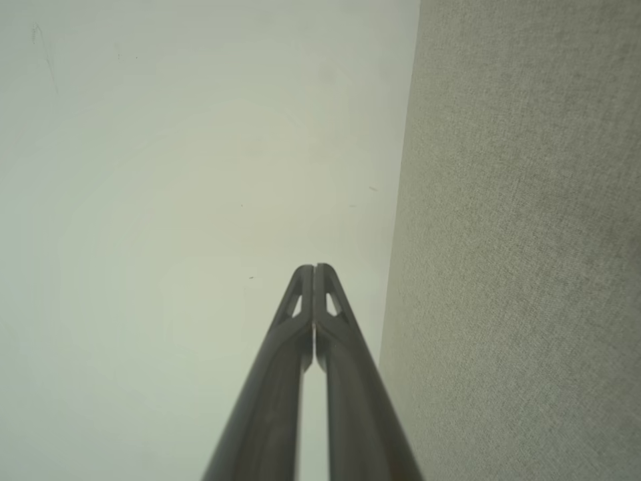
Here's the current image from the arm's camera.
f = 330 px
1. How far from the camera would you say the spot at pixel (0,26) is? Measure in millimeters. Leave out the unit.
399
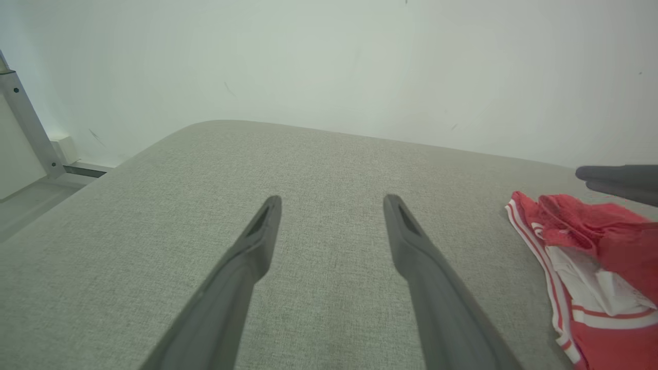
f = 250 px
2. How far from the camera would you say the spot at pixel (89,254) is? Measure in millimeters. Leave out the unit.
215
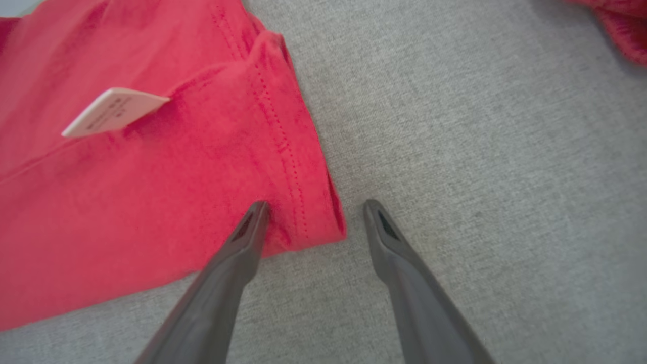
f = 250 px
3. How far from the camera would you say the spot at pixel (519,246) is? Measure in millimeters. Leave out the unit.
91
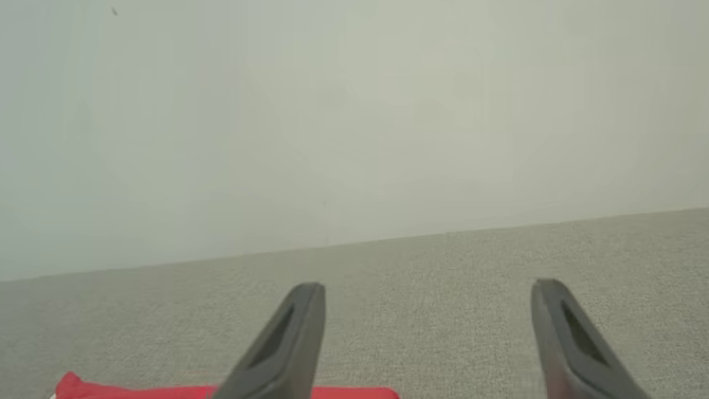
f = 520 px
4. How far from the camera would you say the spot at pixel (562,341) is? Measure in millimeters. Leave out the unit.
84
